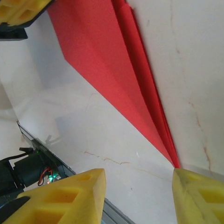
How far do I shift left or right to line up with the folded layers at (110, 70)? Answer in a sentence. Seen from the wrist camera, the folded layers at (110, 70) are offset from the fingertips by 1.9 cm to the left.
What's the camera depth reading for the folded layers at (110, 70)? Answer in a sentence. Judging by eye, the folded layers at (110, 70) are 12.1 cm from the camera.
